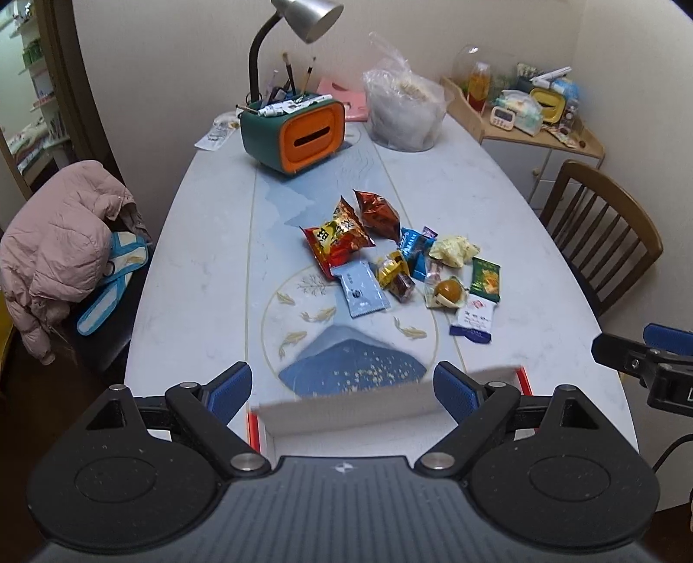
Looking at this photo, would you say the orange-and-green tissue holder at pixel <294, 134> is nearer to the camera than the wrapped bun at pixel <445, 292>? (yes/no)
No.
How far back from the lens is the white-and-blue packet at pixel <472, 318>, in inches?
17.7 in.
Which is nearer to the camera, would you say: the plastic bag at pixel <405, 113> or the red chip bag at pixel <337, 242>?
The red chip bag.
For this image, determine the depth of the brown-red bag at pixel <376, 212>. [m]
0.521 m.
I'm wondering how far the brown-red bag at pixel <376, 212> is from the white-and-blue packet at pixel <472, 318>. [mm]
227 mm.
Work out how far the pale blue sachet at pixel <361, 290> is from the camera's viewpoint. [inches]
18.7 in.
